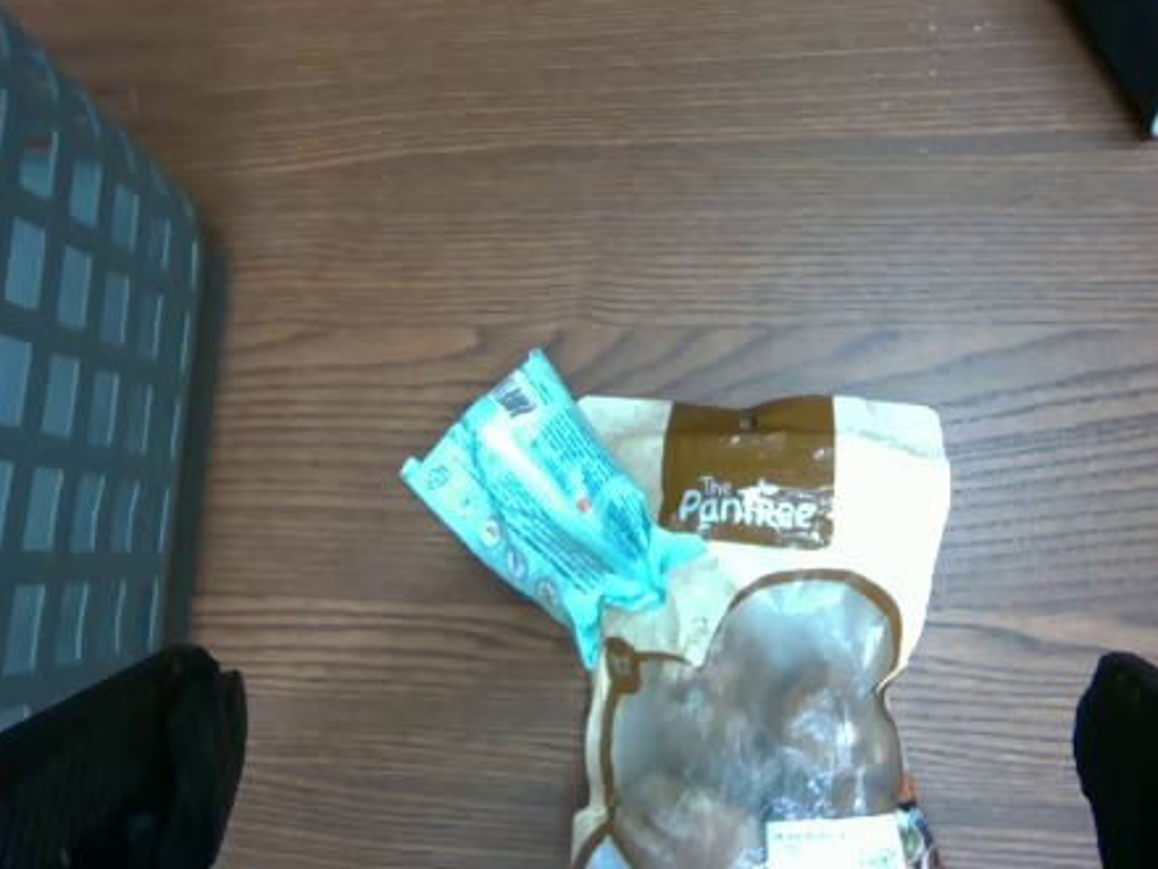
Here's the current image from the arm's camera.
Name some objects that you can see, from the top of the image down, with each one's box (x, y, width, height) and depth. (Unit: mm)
1. light blue candy wrapper: [403, 350, 302, 319], 335 mm
2. brown and white snack bag: [574, 398, 376, 471], 319 mm

